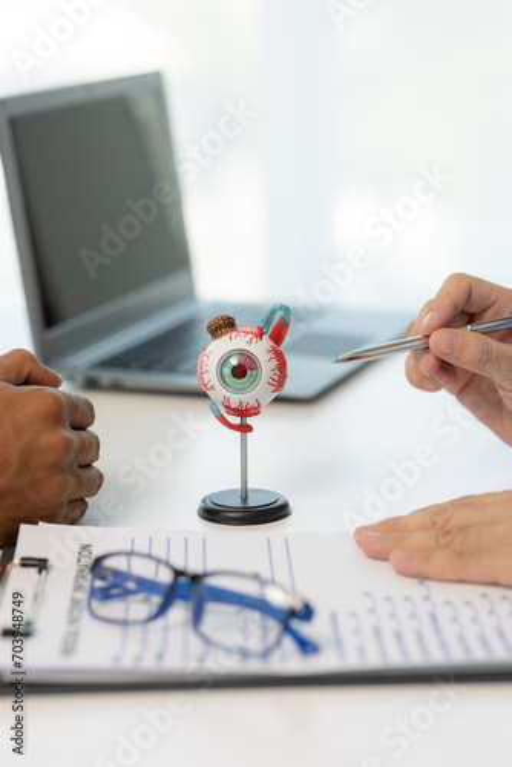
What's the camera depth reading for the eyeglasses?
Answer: Relative to the camera, the eyeglasses sits at a depth of 94.5 cm.
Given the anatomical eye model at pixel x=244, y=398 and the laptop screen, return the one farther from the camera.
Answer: Of the anatomical eye model at pixel x=244, y=398 and the laptop screen, the one with the larger depth is the laptop screen.
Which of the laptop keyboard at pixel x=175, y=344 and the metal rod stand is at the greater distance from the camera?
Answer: Depth comparison of the laptop keyboard at pixel x=175, y=344 and the metal rod stand: the farther is the laptop keyboard.
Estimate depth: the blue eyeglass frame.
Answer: The camera sees the blue eyeglass frame at a depth of 94.5 cm.
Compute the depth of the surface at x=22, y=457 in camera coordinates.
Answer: Seen from the camera, the surface at x=22, y=457 lies at a depth of 106.5 cm.
